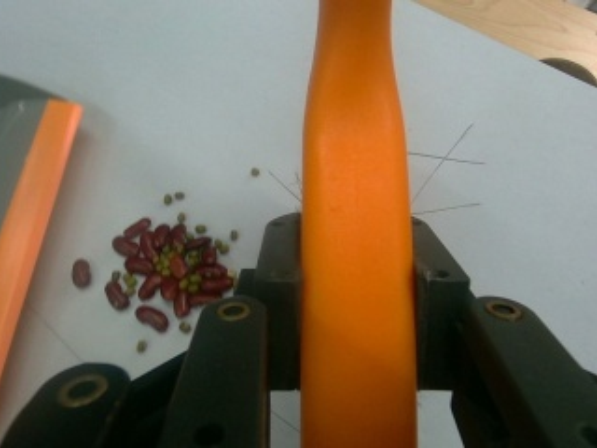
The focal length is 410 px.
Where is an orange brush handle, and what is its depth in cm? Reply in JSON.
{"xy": [359, 374], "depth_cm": 7.5}
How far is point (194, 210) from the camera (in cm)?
21.2
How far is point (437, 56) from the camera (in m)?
0.261
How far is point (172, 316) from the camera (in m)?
0.188
